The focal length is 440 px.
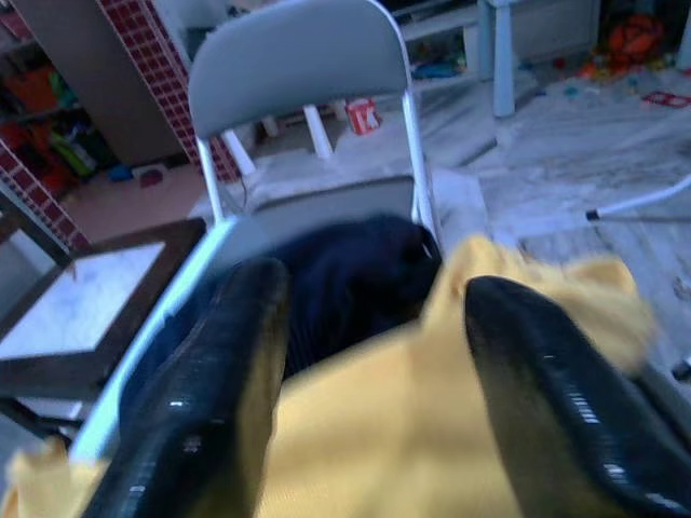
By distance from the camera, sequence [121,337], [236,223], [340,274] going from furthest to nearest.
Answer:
[121,337] > [236,223] > [340,274]

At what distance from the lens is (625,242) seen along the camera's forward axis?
112.3 cm

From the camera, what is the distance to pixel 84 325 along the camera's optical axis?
2.643ft

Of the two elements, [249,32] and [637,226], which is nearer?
[249,32]

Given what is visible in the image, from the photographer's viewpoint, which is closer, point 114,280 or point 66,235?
point 114,280

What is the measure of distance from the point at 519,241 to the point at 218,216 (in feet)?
2.694

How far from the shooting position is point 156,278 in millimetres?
835

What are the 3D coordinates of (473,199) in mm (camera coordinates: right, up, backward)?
(405, 196, -1433)

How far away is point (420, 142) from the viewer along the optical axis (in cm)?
76.7

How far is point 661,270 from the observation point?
1.032m

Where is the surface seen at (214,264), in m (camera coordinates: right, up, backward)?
(-0.123, -0.005, -0.402)

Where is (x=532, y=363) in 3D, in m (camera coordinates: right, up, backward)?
(0.028, -0.016, -0.068)

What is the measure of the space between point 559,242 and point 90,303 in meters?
1.136

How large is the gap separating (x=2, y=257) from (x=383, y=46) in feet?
3.258

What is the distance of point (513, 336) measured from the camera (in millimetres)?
75

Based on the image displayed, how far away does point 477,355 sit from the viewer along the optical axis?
0.314 feet

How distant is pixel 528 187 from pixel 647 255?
425mm

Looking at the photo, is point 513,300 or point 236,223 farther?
point 236,223

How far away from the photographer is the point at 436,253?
0.297 meters

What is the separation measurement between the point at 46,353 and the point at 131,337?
185 mm

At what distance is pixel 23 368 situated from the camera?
77.4cm

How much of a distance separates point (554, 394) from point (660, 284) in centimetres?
116.4

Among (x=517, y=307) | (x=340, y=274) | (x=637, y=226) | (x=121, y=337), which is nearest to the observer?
(x=517, y=307)
